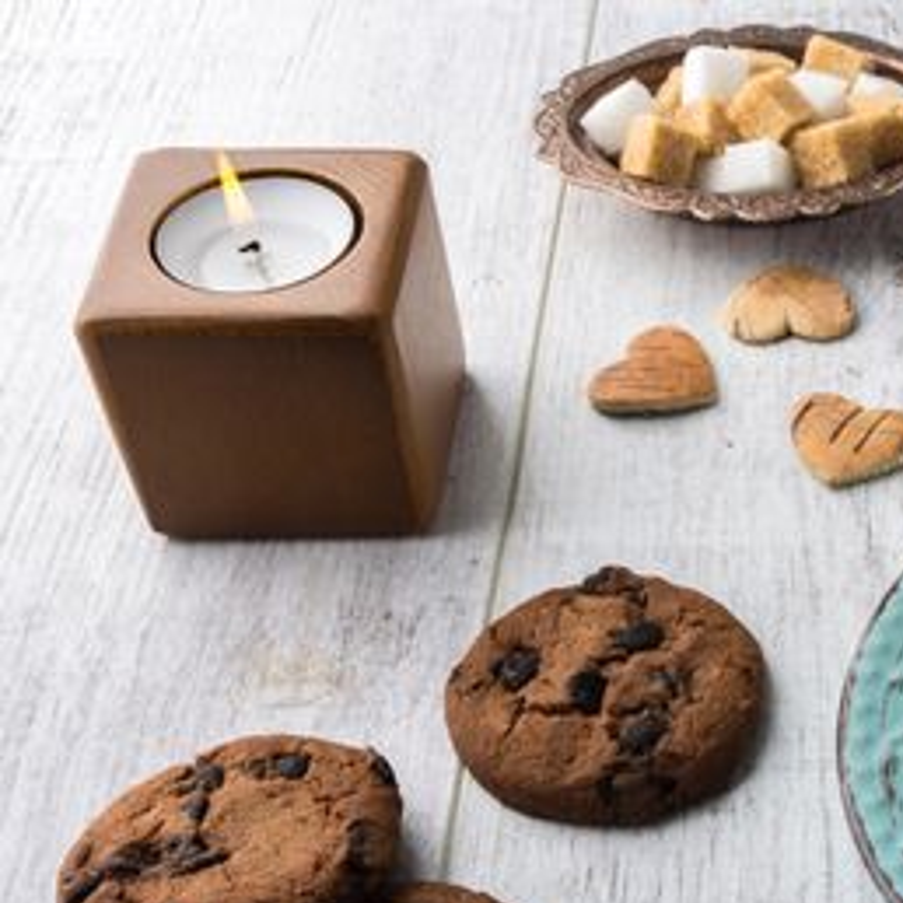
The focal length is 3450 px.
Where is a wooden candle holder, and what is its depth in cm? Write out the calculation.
Location: (281, 362)
Endpoints: (82, 344), (463, 376)
Size in pixels = sqrt((463 - 82)**2 + (376 - 344)**2) = 382 px
True size ~ 8.1 cm
Depth = focal length * true size / size in pixels = 3450 * 8.1 / 382 = 73.2 cm
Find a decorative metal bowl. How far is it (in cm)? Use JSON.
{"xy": [768, 208], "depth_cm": 80.4}
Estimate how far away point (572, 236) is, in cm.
82.8
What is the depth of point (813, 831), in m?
0.691
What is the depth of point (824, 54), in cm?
84.8
